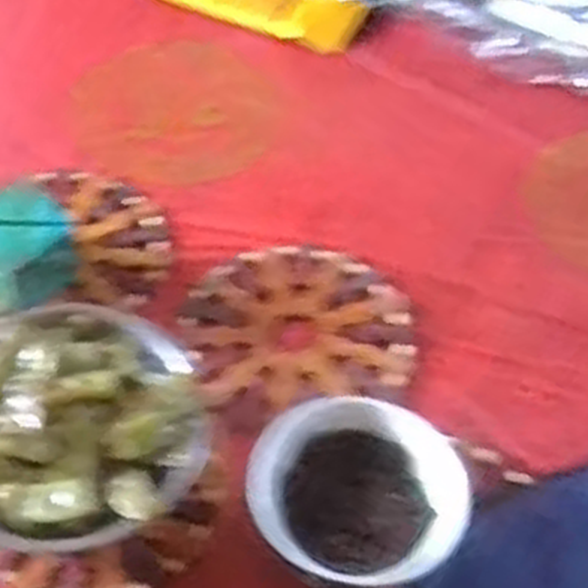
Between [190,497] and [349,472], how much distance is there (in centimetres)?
10.5

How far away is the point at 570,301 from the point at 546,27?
0.809 ft

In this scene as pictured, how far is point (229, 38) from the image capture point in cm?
98.4

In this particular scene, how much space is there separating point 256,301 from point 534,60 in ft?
1.113

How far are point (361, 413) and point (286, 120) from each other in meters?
0.354

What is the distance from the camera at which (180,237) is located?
2.770 ft

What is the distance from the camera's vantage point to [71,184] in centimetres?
86.7

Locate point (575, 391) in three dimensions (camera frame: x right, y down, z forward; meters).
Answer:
(0.194, 0.067, 0.773)

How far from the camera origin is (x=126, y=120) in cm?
92.0

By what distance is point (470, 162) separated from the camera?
2.992 ft

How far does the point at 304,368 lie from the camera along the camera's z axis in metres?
0.774

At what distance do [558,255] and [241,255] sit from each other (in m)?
0.245

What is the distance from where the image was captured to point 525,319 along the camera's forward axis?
812 millimetres

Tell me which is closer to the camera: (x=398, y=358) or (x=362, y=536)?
(x=362, y=536)

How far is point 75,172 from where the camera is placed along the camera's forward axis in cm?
87.3

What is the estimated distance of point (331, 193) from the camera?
0.893m

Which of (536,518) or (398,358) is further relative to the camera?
(398,358)

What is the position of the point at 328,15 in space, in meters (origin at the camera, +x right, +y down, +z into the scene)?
(0.031, -0.252, 0.982)

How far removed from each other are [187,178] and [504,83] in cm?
29.1

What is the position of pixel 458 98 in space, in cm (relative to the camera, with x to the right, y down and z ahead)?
(14.2, -17.0, 94.9)
